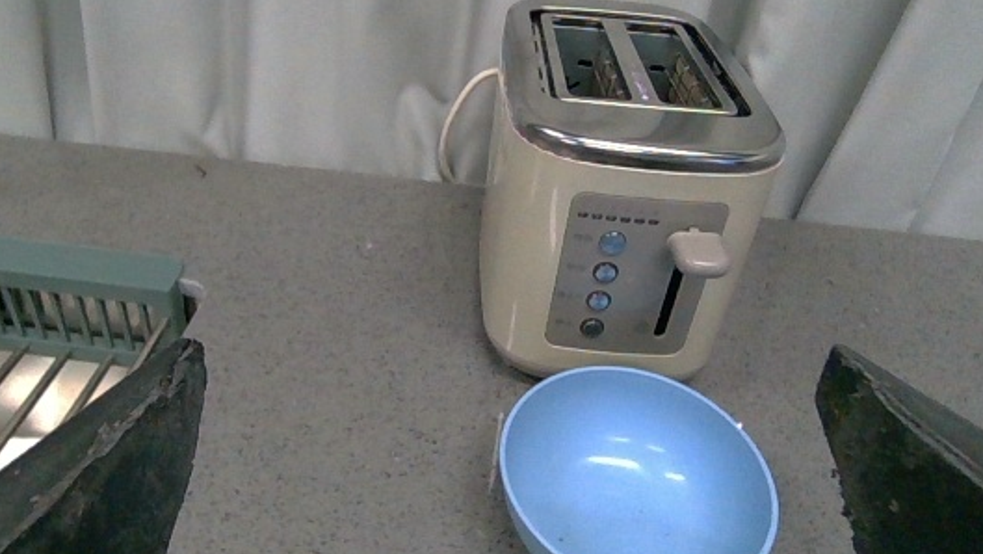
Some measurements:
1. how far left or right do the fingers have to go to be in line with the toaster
Right by 0.092 meters.
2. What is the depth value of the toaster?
Roughly 0.378 meters.
